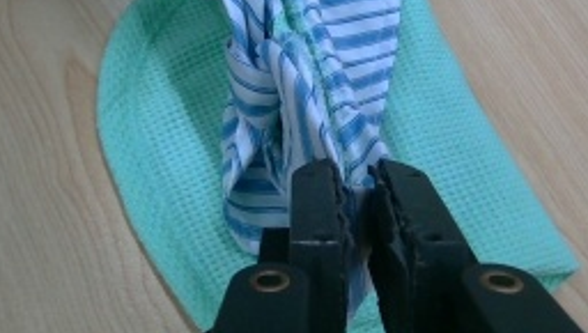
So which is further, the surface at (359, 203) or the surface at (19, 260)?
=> The surface at (19, 260) lies farther out.
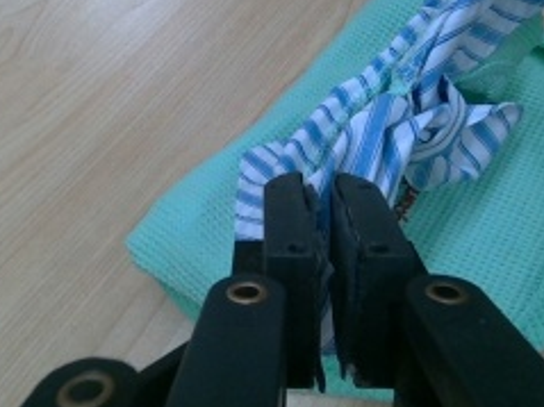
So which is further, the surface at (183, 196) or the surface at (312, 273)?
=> The surface at (183, 196) lies farther out.
